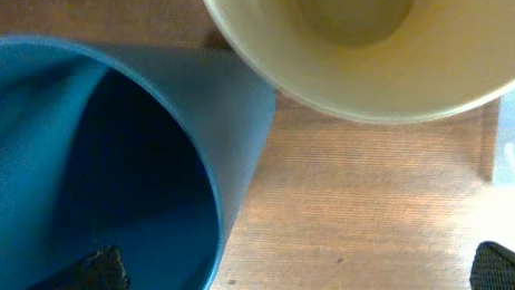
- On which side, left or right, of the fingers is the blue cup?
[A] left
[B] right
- A
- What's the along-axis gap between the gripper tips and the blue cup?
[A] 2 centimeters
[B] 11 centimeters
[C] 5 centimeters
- C
